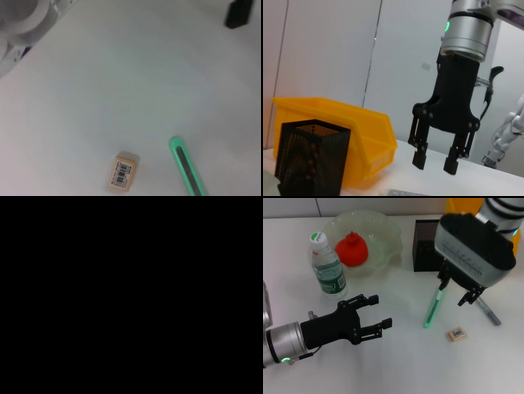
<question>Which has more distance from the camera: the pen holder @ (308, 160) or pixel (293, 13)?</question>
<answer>Farther: pixel (293, 13)</answer>
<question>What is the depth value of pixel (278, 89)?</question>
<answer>It's 533 millimeters away.</answer>
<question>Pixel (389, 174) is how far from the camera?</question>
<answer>About 527 millimeters.</answer>
